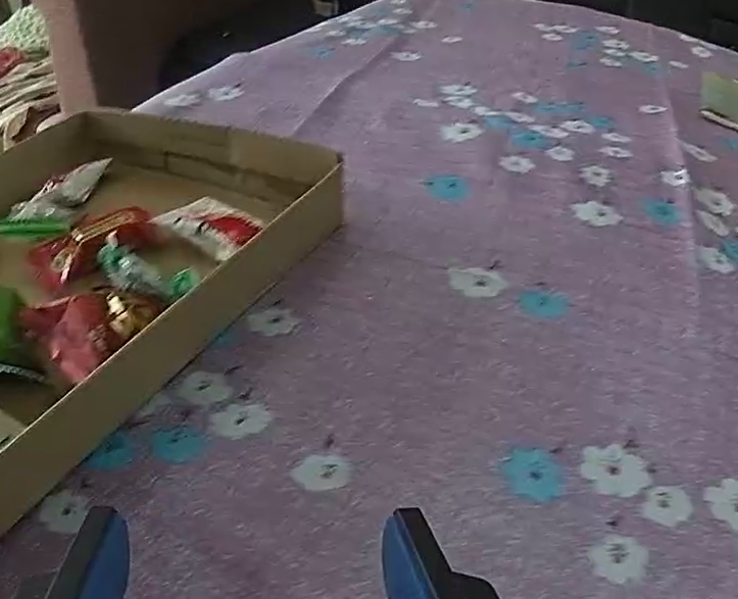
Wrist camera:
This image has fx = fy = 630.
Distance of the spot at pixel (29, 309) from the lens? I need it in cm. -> 21.6 cm.
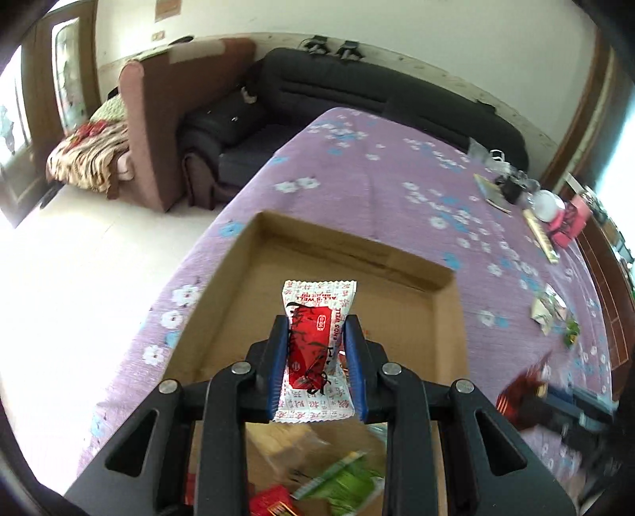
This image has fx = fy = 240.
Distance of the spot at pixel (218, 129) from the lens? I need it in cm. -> 93.9 cm.
